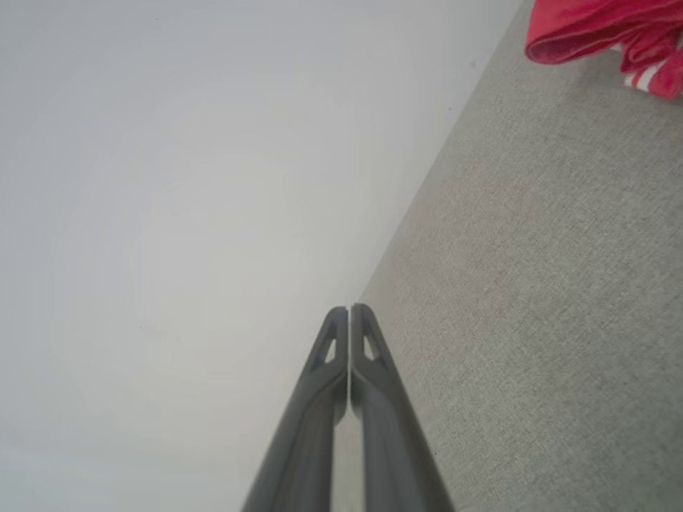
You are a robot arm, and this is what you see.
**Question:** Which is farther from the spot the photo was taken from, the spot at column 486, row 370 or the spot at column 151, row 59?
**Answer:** The spot at column 151, row 59.

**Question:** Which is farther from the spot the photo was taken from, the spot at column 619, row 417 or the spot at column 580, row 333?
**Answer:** The spot at column 580, row 333.

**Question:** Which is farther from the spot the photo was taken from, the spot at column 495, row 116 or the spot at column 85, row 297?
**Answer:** The spot at column 85, row 297.

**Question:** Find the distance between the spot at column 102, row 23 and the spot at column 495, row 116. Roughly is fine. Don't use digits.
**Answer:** Nineteen inches.

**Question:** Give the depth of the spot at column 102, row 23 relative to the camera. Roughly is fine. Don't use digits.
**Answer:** Sixteen inches.

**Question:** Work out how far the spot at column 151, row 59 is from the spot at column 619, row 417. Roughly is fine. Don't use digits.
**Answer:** Twenty-two inches.

